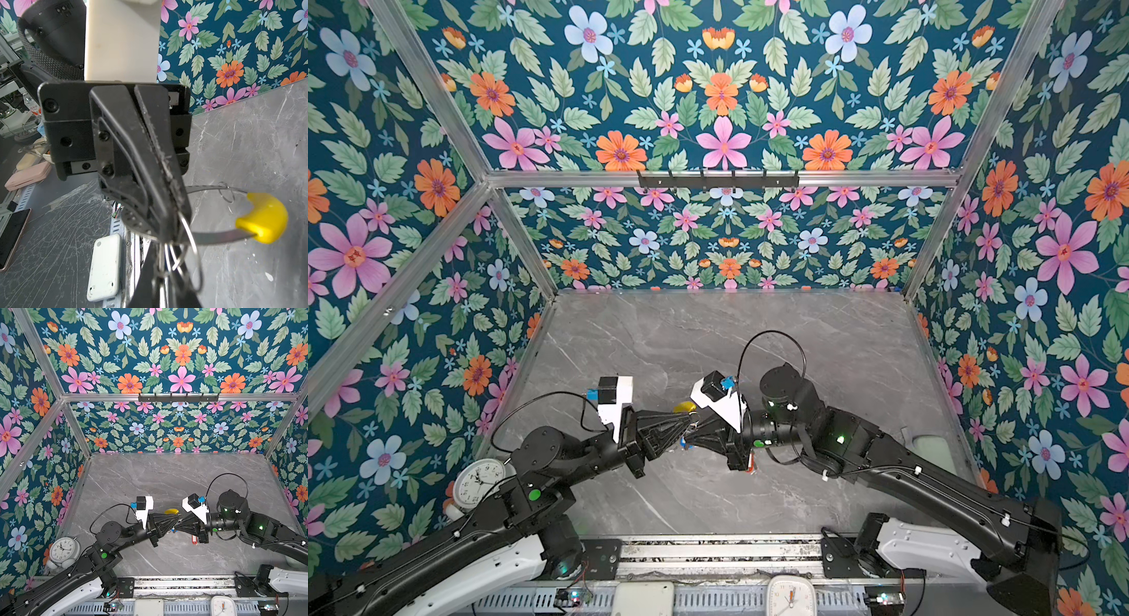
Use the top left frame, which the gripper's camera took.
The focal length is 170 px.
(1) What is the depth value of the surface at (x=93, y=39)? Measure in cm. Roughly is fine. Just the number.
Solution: 10
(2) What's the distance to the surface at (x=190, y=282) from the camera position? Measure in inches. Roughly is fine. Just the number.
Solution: 3
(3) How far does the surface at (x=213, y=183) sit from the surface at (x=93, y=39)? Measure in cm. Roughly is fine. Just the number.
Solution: 42
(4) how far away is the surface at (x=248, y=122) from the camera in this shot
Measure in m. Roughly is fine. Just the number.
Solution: 0.54
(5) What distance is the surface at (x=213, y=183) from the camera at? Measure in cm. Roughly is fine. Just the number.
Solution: 45
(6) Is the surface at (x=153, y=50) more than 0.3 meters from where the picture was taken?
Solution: no
